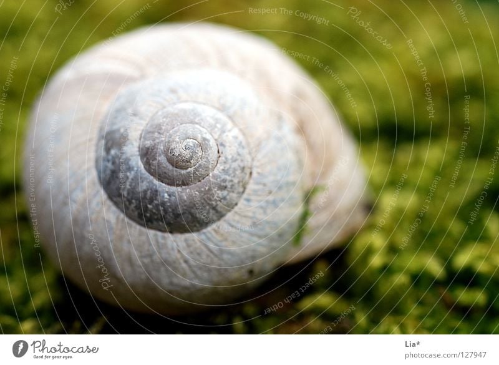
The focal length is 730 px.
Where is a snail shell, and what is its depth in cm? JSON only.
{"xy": [186, 168], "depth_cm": 7.6}
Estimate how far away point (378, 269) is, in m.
0.095
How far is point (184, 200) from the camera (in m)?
0.077
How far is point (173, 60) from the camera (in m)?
0.086
